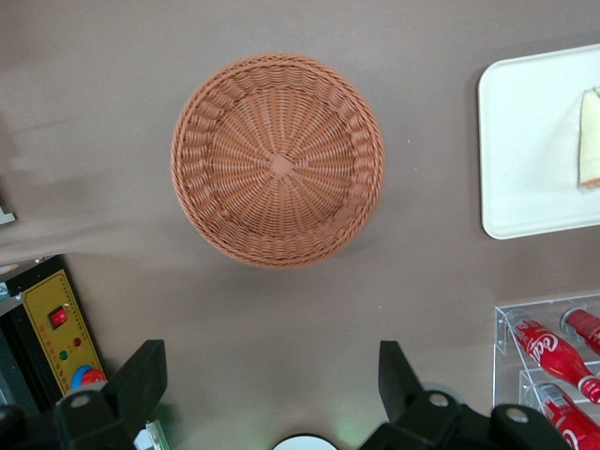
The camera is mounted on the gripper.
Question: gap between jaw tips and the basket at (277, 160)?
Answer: It's 0.404 m.

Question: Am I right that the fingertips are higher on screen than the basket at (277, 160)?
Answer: No.

